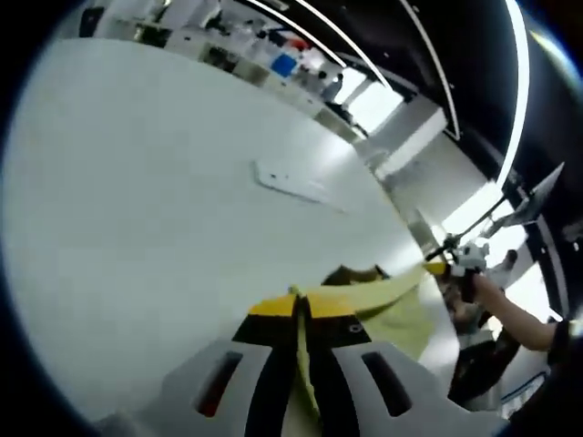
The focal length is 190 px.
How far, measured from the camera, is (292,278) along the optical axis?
0.193 metres

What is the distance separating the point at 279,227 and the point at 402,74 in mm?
5099

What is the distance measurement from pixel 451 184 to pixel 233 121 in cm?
474.5

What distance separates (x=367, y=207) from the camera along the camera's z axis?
0.515 m

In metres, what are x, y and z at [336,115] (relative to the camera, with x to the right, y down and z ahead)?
(0.494, -1.321, 2.314)

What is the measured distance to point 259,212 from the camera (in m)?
0.224

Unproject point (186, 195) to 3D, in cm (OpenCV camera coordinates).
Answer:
(-11.1, -1.9, 16.7)

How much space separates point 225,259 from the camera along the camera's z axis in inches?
6.17

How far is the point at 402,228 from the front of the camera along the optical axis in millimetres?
667

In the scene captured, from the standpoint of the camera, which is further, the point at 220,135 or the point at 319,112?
the point at 319,112

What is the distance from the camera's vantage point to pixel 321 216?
0.313m

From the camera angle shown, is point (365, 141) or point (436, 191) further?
point (436, 191)

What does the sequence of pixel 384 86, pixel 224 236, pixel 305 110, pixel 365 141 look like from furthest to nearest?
pixel 384 86
pixel 365 141
pixel 305 110
pixel 224 236

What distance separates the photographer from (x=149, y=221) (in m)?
0.125

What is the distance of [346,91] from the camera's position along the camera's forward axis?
16.144 ft

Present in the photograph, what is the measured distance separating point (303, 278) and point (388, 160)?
4.302 m

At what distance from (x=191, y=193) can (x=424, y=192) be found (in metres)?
4.765
